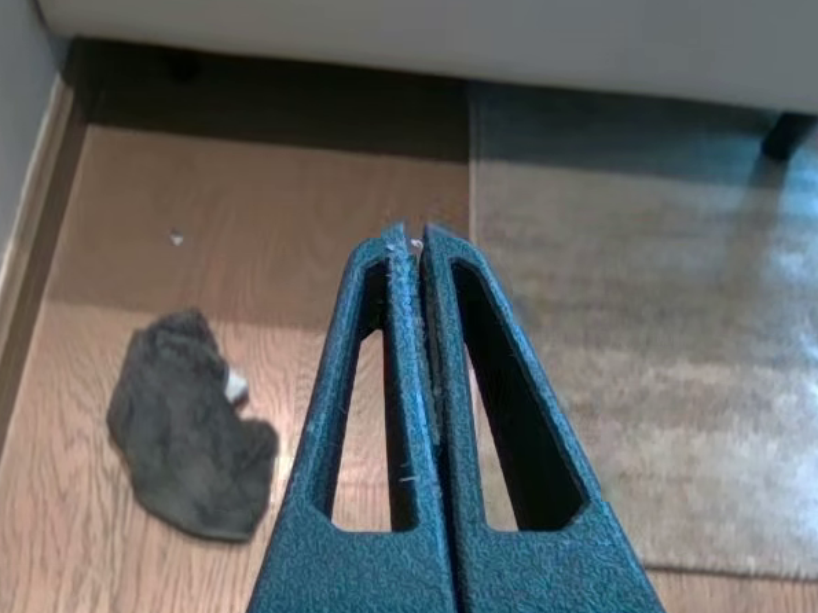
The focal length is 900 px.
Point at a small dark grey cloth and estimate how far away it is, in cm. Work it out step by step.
Location: (200, 452)
Edge pixels: (130, 342), (249, 535)
Size in the image = sqrt((249 - 130)^2 + (535 - 342)^2) = 227 px
Real size ≈ 18.7 cm
Distance from the camera = focal length * real size / size in the image = 900 * 18.7 / 227 = 74.1 cm
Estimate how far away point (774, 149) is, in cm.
96.0
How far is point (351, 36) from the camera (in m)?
0.764
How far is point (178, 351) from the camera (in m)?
0.752
